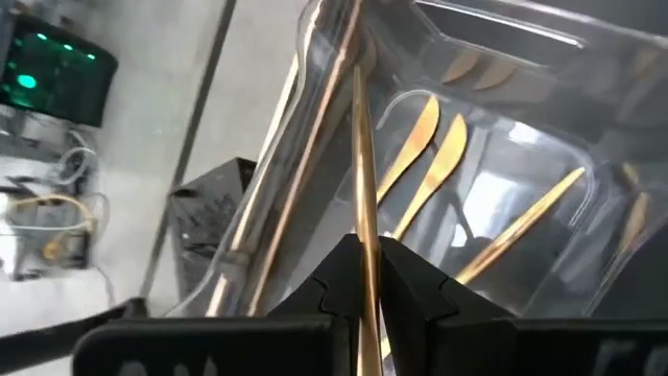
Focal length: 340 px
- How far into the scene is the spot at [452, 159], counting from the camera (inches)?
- About 9.0 inches.
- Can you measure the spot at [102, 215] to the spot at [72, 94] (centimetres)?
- Roughly 74.8 centimetres in a straight line.
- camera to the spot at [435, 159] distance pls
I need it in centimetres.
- The depth is 23.3 centimetres.
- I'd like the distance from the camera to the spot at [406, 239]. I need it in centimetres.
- Around 23.8 centimetres.
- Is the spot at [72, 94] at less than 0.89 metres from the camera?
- No
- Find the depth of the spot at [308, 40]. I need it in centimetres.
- I'd say 27.9 centimetres.
